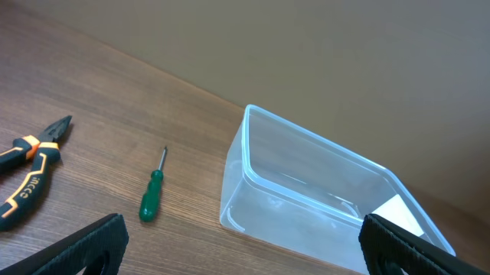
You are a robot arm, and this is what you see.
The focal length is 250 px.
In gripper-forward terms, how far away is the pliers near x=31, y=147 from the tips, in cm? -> 15.2
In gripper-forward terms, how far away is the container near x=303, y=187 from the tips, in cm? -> 29.3
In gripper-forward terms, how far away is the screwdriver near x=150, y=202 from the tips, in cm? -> 14.1
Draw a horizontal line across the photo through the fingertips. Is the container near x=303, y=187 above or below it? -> above
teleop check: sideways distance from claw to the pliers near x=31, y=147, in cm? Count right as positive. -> -22.1
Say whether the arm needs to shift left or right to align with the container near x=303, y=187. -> right
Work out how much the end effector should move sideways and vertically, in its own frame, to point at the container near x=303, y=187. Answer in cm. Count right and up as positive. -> 10.3, -20.5
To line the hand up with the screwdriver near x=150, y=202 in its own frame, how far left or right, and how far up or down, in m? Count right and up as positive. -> -0.104, -0.109
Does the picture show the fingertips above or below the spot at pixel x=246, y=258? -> above
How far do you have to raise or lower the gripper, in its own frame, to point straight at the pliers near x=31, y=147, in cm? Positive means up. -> -4.8
